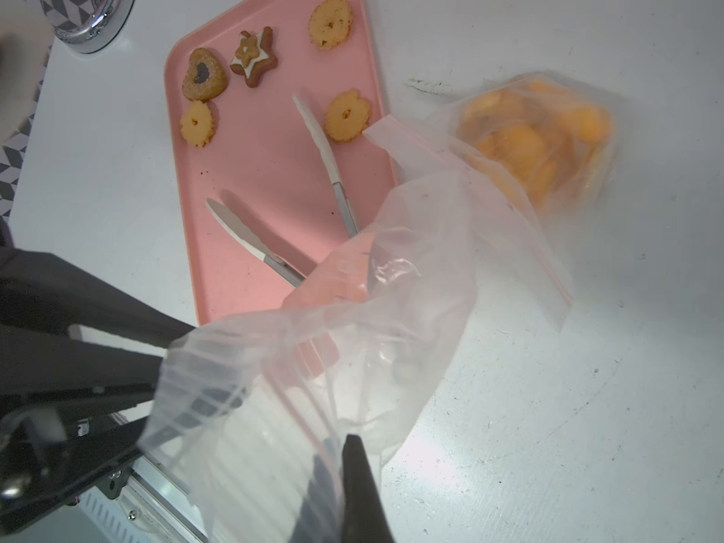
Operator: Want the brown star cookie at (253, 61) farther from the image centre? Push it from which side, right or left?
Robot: Right.
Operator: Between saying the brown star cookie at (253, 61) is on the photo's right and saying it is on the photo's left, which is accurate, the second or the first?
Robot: The second.
